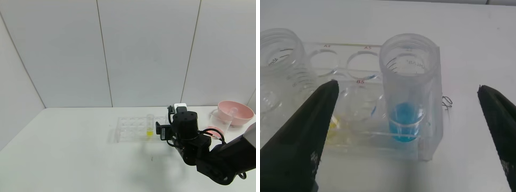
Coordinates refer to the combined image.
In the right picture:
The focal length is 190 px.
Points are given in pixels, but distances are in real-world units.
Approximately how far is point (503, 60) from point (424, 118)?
0.463 feet

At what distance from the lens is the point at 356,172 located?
0.183 meters

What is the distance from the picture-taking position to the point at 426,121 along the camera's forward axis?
205 mm

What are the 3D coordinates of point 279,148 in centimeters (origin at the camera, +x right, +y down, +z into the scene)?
(-4.3, 2.0, 7.5)

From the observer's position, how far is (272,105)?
0.688 feet

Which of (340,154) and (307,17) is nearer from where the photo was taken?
(340,154)

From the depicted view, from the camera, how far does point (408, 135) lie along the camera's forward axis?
0.525 feet

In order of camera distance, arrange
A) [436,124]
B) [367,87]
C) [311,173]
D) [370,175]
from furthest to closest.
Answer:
[367,87]
[436,124]
[370,175]
[311,173]

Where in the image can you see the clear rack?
(353, 66)

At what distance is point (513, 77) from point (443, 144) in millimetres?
130

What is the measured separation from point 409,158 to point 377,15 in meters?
0.225

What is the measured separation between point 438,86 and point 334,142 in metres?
0.136

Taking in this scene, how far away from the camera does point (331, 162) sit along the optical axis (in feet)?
0.620

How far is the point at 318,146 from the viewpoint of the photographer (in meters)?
0.092

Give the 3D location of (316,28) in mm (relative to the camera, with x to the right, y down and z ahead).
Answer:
(-111, -105, 296)

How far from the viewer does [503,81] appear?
0.229 metres

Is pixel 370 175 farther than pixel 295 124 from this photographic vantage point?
Yes

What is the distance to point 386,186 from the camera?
175 millimetres
